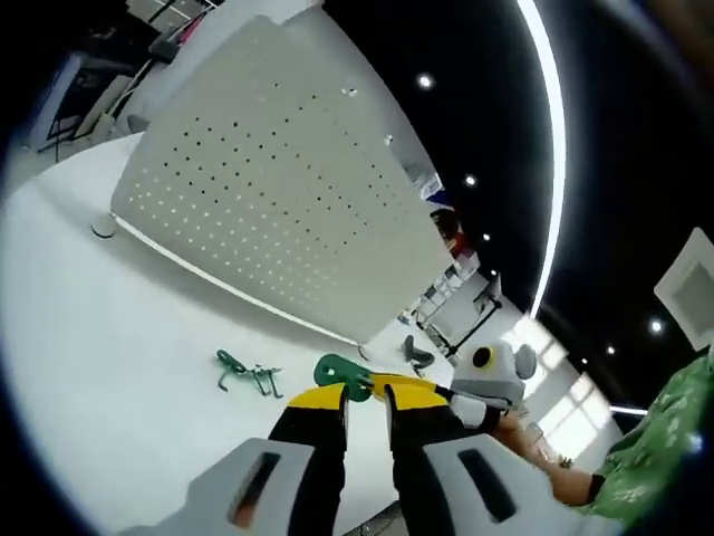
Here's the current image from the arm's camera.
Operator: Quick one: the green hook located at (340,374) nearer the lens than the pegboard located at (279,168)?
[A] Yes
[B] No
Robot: A
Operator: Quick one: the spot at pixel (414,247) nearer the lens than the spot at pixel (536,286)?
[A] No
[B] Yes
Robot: B
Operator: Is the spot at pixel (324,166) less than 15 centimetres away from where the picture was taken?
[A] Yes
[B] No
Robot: B
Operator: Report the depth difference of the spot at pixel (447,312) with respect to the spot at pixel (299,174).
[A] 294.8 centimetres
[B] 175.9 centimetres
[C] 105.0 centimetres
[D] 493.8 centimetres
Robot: D
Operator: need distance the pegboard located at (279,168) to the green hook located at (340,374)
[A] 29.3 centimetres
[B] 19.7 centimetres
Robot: A
